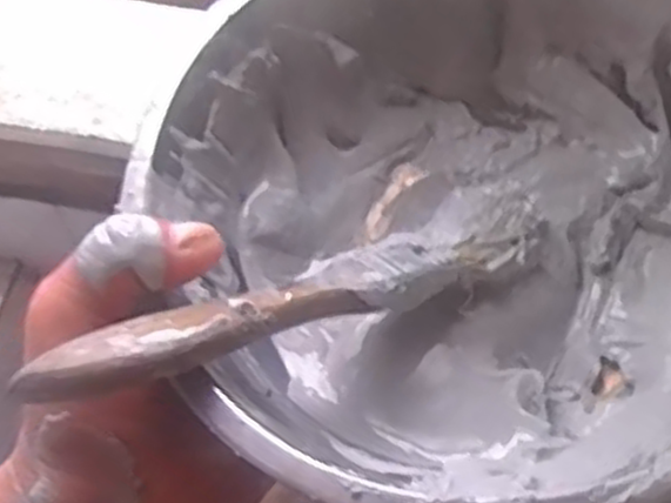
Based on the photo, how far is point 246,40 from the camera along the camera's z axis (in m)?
0.31

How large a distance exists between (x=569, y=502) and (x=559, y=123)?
159 millimetres

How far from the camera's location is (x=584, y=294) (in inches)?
11.98

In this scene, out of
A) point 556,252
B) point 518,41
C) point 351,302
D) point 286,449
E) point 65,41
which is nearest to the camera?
point 286,449

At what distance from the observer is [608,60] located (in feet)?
1.07

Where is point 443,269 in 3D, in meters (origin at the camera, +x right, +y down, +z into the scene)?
(0.033, 0.006, 0.279)

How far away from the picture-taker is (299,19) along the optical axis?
31.9 cm

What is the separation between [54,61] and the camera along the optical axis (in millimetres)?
613

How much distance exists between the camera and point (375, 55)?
33.6cm

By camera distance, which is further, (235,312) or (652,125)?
(652,125)

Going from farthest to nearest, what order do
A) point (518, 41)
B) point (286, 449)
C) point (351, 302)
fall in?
point (518, 41) → point (351, 302) → point (286, 449)

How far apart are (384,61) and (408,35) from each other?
0.041ft

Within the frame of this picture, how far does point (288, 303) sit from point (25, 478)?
0.289 ft

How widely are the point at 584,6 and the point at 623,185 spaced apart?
0.06m

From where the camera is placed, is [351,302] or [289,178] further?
[289,178]

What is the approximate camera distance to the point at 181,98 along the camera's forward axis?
11.64 inches

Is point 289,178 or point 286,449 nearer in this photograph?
point 286,449

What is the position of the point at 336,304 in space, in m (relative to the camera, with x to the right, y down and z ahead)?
(0.000, 0.015, 0.263)

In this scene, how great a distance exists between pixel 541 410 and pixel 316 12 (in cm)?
15.5

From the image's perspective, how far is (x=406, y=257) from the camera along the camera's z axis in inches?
11.03

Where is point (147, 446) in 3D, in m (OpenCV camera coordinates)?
(-0.054, 0.056, 0.263)

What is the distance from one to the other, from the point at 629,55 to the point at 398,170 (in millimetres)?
90

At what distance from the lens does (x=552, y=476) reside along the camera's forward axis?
0.23 meters
